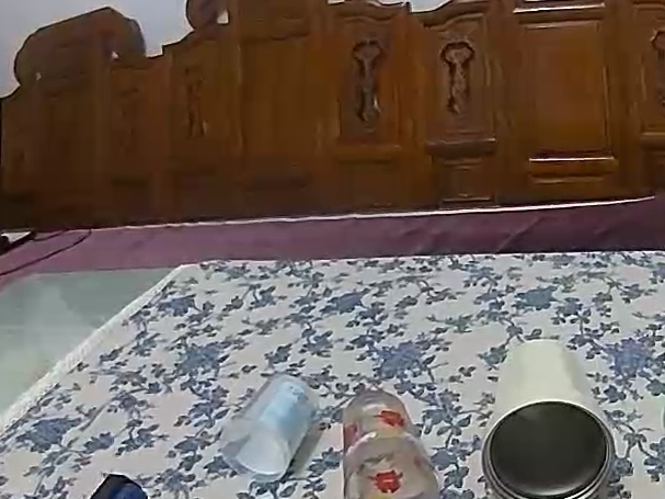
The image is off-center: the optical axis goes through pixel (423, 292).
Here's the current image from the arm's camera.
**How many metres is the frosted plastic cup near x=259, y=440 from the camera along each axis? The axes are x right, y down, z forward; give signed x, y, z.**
(-0.127, 0.112, 0.508)

